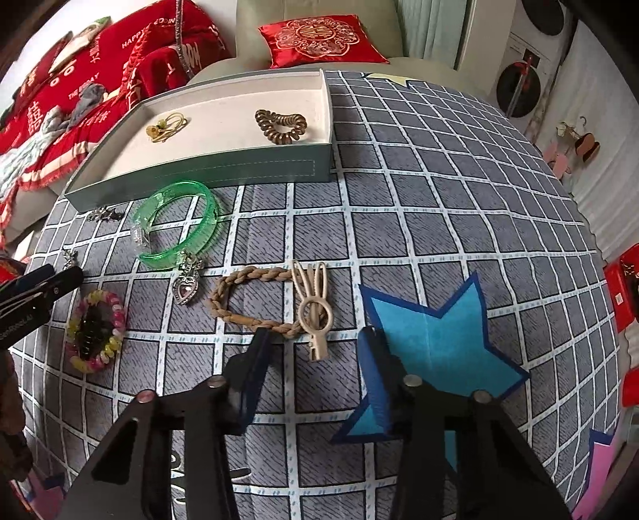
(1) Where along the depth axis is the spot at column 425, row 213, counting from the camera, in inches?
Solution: Roughly 6.5 in
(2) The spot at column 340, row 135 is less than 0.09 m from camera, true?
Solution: Nope
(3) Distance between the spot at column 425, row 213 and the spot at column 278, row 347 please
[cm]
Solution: Roughly 13.9 cm
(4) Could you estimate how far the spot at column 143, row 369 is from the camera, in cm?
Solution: Roughly 11.6 cm
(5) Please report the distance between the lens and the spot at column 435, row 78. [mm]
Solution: Roughly 521 mm
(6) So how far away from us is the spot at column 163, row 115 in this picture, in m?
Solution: Roughly 0.265 m
